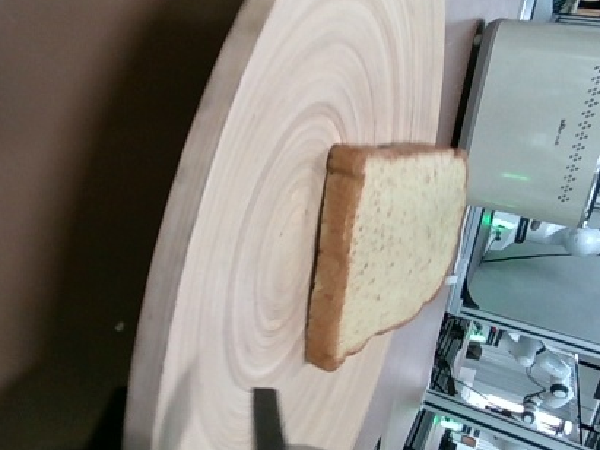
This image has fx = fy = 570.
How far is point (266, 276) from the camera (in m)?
0.230
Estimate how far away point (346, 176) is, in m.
0.258
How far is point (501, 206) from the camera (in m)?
0.739
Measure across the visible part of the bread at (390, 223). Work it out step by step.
True size ≈ 10.7 cm
Endpoints: (377, 333), (401, 145)
Size in pixels = √((401 − 377)² + (333 − 145)²) = 190 px
